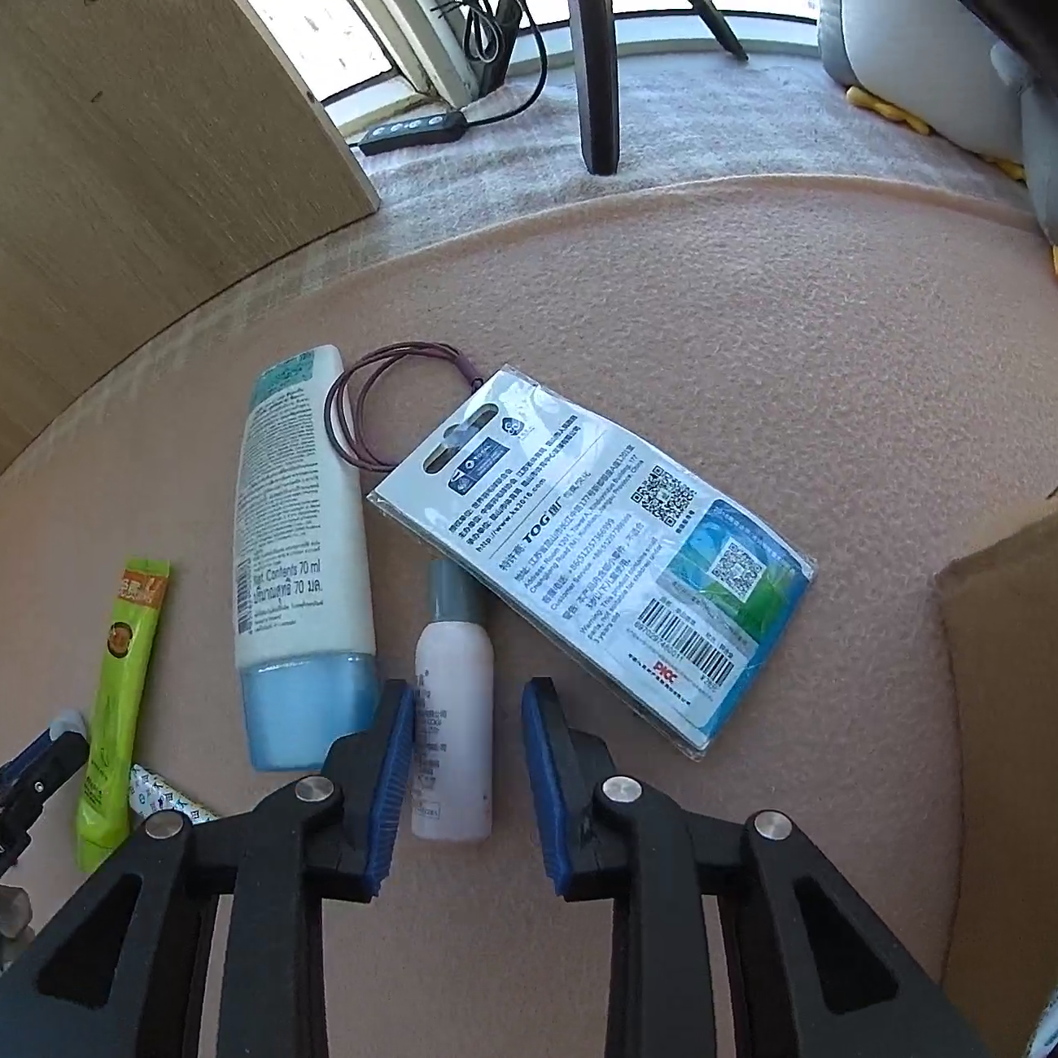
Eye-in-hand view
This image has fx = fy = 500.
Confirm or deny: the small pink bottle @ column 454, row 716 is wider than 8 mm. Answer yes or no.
yes
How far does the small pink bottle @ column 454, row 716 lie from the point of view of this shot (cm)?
11.4 cm
